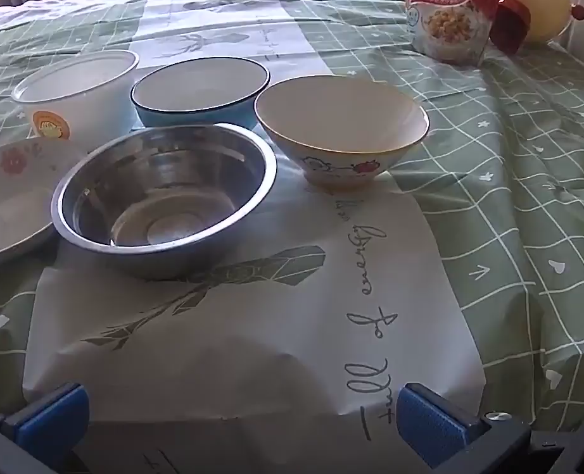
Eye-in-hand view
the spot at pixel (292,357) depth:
27.2 cm
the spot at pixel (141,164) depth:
39.3 cm
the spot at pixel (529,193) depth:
40.6 cm
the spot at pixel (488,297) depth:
30.3 cm
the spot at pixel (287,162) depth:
45.0 cm
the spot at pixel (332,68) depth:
62.9 cm
